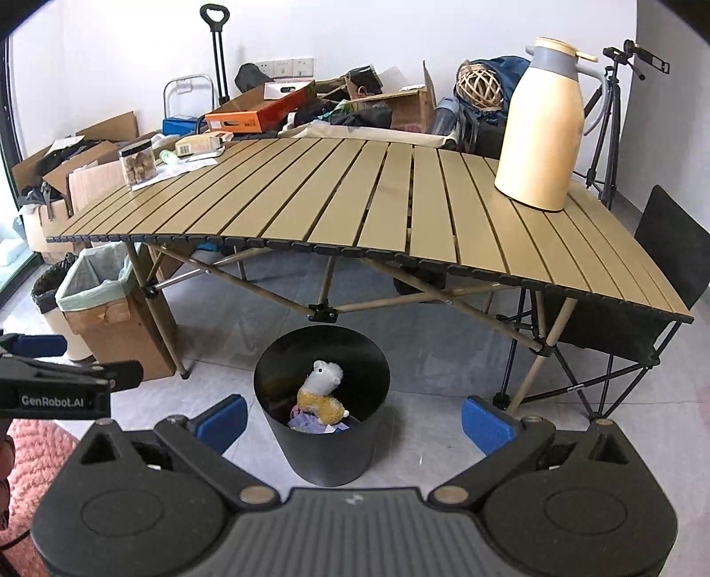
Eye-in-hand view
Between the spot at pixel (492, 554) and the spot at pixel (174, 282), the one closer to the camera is the spot at pixel (492, 554).
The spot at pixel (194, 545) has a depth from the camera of 0.039 meters.
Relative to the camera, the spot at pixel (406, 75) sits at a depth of 1.042 meters.
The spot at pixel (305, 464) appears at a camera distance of 0.551 meters.
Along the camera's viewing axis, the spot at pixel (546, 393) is 0.698 meters out.
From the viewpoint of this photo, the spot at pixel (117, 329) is 0.656 meters away.
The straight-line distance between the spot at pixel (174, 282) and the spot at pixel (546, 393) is 0.872 meters.
